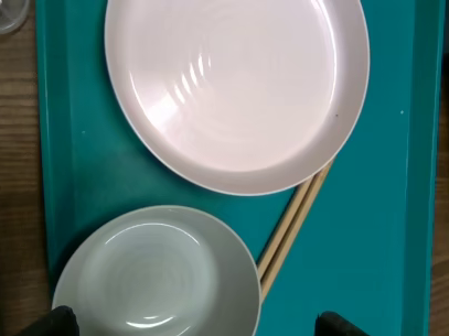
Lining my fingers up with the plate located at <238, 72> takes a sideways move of 2.9 cm right.
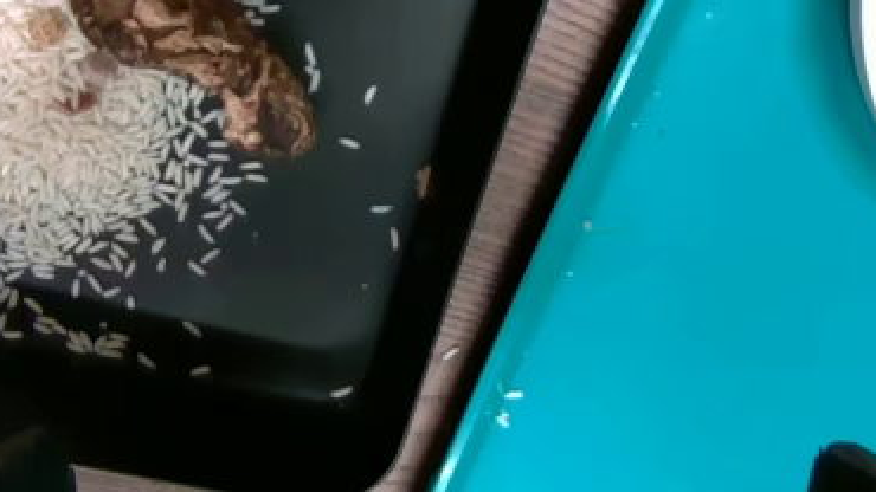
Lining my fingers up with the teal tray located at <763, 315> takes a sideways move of 10.8 cm right.
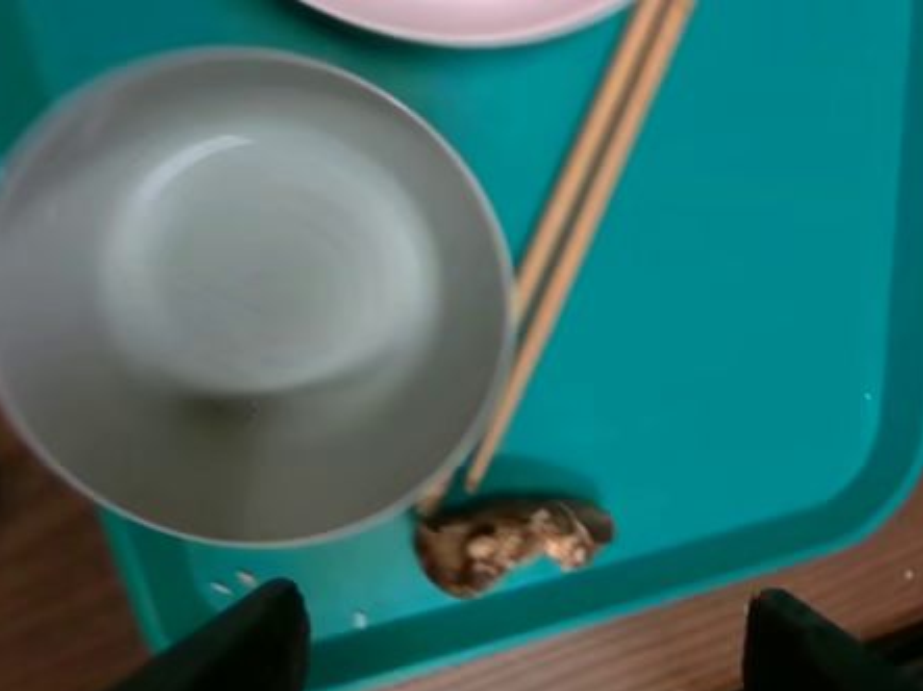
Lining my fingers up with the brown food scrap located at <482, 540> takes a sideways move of 1.5 cm left.
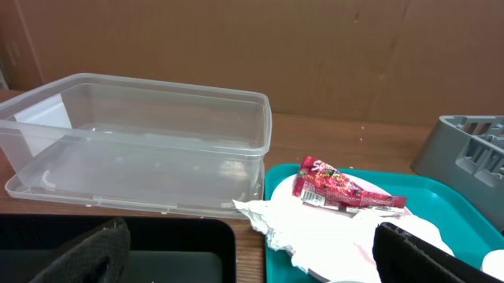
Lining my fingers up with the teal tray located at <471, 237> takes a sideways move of 28.7 cm right.
